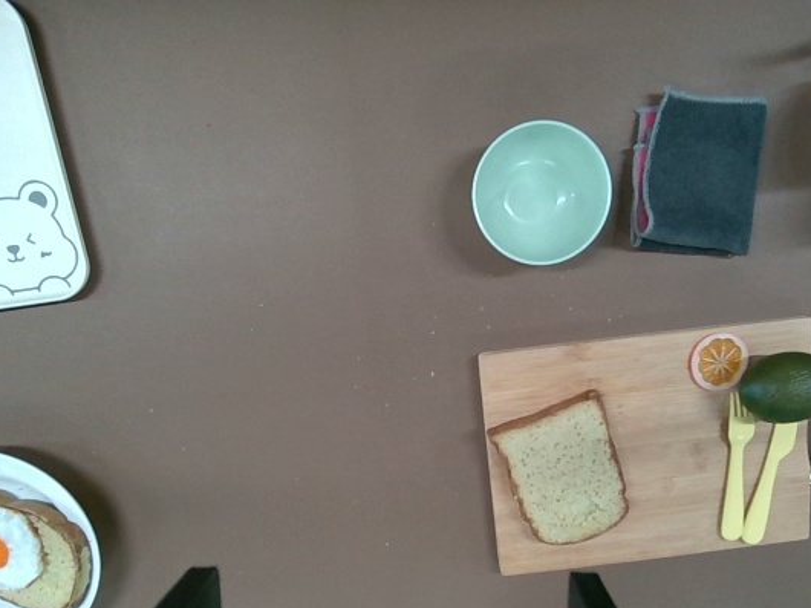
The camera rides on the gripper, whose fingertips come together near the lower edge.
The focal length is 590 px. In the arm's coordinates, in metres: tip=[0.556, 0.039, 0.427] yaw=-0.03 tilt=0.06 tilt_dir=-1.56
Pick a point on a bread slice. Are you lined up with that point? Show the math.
Bread slice: at (559, 452)
Where the gripper would land: (421, 353)
Gap right in the picture ≈ 0.132 m
Gap up in the picture ≈ -0.093 m
Picture right, in the arm's axes = (cos(yaw), sin(yaw)) = (cos(-0.03), sin(-0.03)) = (1.000, -0.030)
Picture up, in the arm's axes = (-sin(yaw), cos(yaw)) = (0.030, 1.000)
Move = gap right × picture right + gap up × picture up = 0.132 × (1.000, -0.030) + (-0.093) × (0.030, 1.000) = (0.129, -0.097) m
Goal = tip + move = (0.556, 0.039) + (0.129, -0.097) = (0.685, -0.058) m
Distance to move = √(0.129² + (-0.097)²) = 0.161 m
Lined up (within 0.02 m)? 0.161 ≥ 0.02, so no
